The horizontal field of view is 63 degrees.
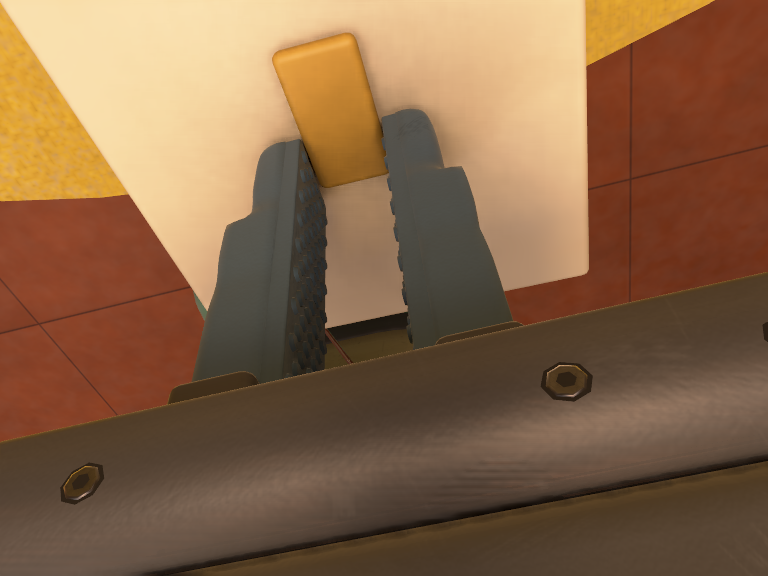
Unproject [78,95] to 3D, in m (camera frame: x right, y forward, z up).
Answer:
(-0.065, 0.135, 0.041)

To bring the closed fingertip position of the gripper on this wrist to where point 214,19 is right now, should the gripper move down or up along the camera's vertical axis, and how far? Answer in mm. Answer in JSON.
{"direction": "up", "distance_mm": 24}

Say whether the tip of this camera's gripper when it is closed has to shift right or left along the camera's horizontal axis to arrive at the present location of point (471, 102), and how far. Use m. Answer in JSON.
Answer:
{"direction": "right", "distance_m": 0.027}

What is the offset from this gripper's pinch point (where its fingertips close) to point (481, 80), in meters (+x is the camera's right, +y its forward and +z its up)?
(0.029, -0.012, 0.016)

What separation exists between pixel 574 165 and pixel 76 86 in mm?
115

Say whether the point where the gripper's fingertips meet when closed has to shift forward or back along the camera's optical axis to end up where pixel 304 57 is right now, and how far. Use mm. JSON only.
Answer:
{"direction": "back", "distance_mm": 22}

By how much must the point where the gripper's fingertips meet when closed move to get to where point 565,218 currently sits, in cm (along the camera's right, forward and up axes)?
(5.6, 1.8, -1.1)

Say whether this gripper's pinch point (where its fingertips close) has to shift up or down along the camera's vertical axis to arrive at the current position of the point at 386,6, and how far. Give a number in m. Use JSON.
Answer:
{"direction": "up", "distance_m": 0.026}

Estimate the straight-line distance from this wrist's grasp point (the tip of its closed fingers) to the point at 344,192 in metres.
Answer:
0.010

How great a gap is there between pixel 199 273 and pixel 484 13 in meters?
0.099

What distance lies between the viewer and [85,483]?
6.5 centimetres

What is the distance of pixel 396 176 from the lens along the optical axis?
0.121 metres

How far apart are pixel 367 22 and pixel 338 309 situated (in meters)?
0.085

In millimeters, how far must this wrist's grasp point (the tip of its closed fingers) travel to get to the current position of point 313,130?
14

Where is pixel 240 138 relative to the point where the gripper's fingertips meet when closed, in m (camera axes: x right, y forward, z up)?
(-0.025, -0.005, 0.005)

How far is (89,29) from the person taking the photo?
0.125m

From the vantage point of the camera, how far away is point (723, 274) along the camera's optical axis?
4.579ft

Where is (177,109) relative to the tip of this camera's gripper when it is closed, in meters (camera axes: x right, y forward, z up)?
(-0.038, -0.011, 0.010)

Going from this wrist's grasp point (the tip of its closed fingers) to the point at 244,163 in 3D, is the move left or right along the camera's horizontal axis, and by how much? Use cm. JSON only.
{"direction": "left", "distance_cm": 2.6}

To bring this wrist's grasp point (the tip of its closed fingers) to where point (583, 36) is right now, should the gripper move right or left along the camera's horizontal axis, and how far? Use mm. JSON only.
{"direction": "right", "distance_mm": 49}
